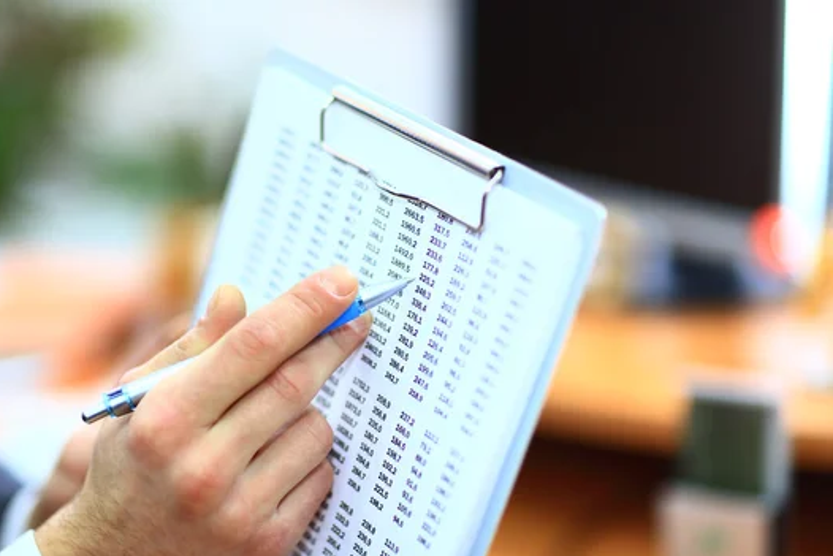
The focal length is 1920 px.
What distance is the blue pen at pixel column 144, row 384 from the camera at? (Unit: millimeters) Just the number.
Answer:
803
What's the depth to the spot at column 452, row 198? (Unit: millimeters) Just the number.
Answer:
800
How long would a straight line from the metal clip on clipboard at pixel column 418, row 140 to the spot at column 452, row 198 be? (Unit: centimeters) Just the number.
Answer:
3.2
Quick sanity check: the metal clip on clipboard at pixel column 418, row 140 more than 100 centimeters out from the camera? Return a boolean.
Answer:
false
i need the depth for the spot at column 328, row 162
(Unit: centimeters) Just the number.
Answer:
86.0
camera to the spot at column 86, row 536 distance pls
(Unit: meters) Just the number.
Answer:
0.815
